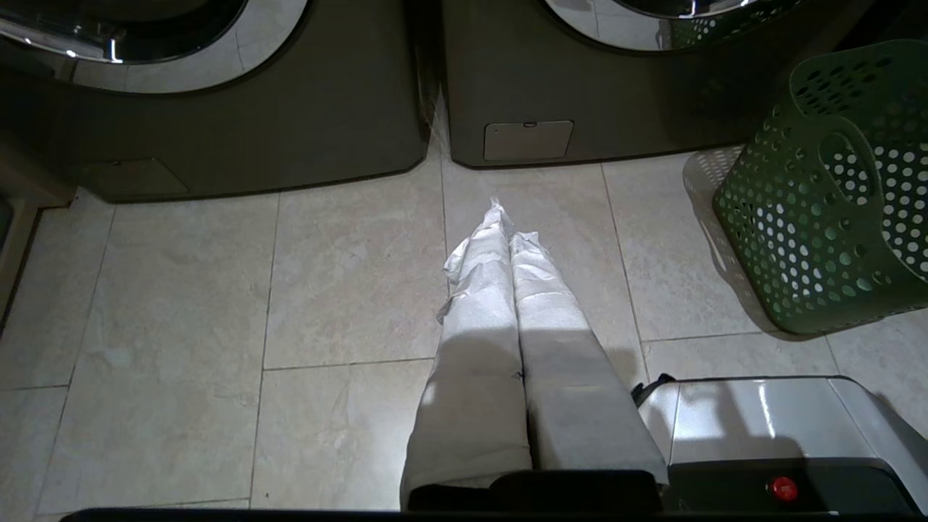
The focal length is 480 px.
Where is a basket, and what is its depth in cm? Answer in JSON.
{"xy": [819, 210], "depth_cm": 66.1}
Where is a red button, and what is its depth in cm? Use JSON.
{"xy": [784, 489], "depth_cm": 52.1}
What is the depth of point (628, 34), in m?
0.677
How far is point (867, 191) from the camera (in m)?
0.657
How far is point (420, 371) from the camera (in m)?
0.845
